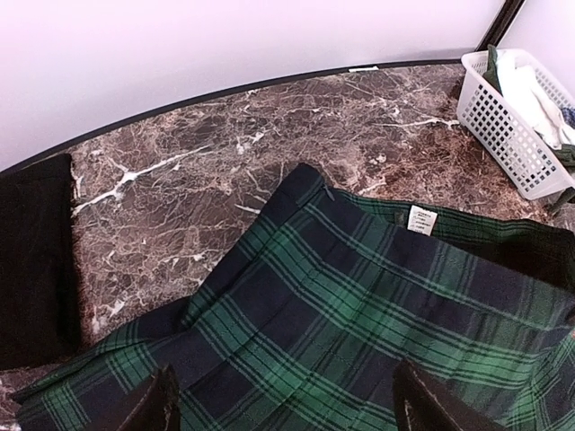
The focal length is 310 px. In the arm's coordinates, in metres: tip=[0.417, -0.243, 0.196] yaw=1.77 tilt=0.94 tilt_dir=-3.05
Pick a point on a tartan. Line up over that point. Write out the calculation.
Tartan: at (292, 337)
Where the gripper would land: (260, 377)
Gap right in the picture ≈ 0.026 m
Gap up in the picture ≈ 0.033 m
Picture right, in the arm's axes = (cos(yaw), sin(yaw)) = (cos(1.77), sin(1.77)) = (-0.198, 0.980)
Picture up, in the arm's axes = (-sin(yaw), cos(yaw)) = (-0.980, -0.198)
Move = gap right · picture right + gap up · picture up = 0.026 · (-0.198, 0.980) + 0.033 · (-0.980, -0.198) = (-0.037, 0.019) m
New position = tip + move = (0.417, -0.243) + (-0.037, 0.019) = (0.380, -0.224) m
Length of the move = √((-0.037)² + 0.019²) = 0.042 m
Lined up before moving (within 0.02 m)? 0.042 ≥ 0.02, so no
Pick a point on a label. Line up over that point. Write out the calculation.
Label: at (422, 219)
Where the gripper would land: (260, 377)
Gap right in the picture ≈ 0.174 m
Gap up in the picture ≈ 0.150 m
Picture right, in the arm's axes = (cos(yaw), sin(yaw)) = (cos(1.77), sin(1.77)) = (-0.198, 0.980)
Picture up, in the arm's axes = (-sin(yaw), cos(yaw)) = (-0.980, -0.198)
Move = gap right · picture right + gap up · picture up = 0.174 · (-0.198, 0.980) + 0.150 · (-0.980, -0.198) = (-0.181, 0.141) m
New position = tip + move = (0.417, -0.243) + (-0.181, 0.141) = (0.236, -0.102) m
Length of the move = √((-0.181)² + 0.141²) = 0.229 m
Lined up before moving (within 0.02 m)? 0.229 ≥ 0.02, so no
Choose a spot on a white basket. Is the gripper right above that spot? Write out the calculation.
White basket: at (517, 148)
Where the gripper would land: (260, 377)
Gap right in the picture ≈ 0.359 m
Gap up in the picture ≈ 0.251 m
Picture right, in the arm's axes = (cos(yaw), sin(yaw)) = (cos(1.77), sin(1.77)) = (-0.198, 0.980)
Picture up, in the arm's axes = (-sin(yaw), cos(yaw)) = (-0.980, -0.198)
Move = gap right · picture right + gap up · picture up = 0.359 · (-0.198, 0.980) + 0.251 · (-0.980, -0.198) = (-0.317, 0.302) m
New position = tip + move = (0.417, -0.243) + (-0.317, 0.302) = (0.100, 0.059) m
Length of the move = √((-0.317)² + 0.302²) = 0.438 m
Lined up (within 0.02 m)? 0.438 ≥ 0.02, so no
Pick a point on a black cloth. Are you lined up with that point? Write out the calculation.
Black cloth: at (39, 294)
Where the gripper would land: (260, 377)
Gap right in the picture ≈ -0.206 m
Gap up in the picture ≈ 0.049 m
Picture right, in the arm's axes = (cos(yaw), sin(yaw)) = (cos(1.77), sin(1.77)) = (-0.198, 0.980)
Picture up, in the arm's axes = (-sin(yaw), cos(yaw)) = (-0.980, -0.198)
Move = gap right · picture right + gap up · picture up = -0.206 · (-0.198, 0.980) + 0.049 · (-0.980, -0.198) = (-0.007, -0.212) m
New position = tip + move = (0.417, -0.243) + (-0.007, -0.212) = (0.410, -0.455) m
Length of the move = √((-0.007)² + (-0.212)²) = 0.212 m
Lined up (within 0.02 m)? 0.212 ≥ 0.02, so no
